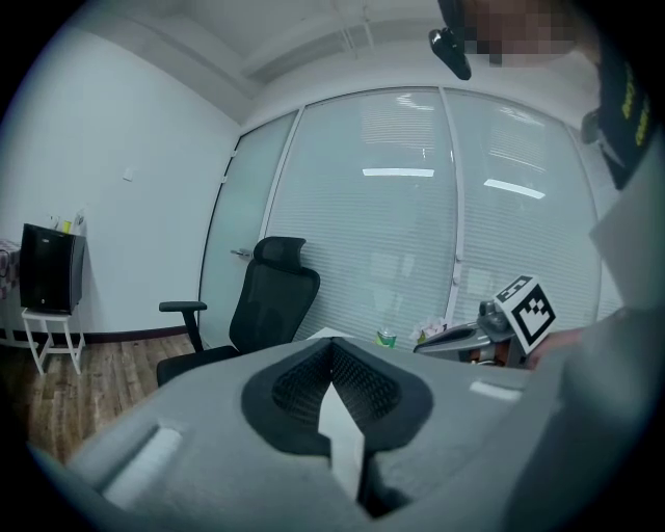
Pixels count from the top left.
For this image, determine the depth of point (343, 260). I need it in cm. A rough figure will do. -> That's 79 centimetres.
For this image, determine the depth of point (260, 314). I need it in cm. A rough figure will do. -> That's 74 centimetres.
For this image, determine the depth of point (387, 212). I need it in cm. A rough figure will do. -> That's 72 centimetres.
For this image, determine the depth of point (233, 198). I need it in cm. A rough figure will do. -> That's 127 centimetres.
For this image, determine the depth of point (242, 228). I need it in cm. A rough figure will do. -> That's 114 centimetres.
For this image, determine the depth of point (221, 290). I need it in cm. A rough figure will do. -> That's 121 centimetres.
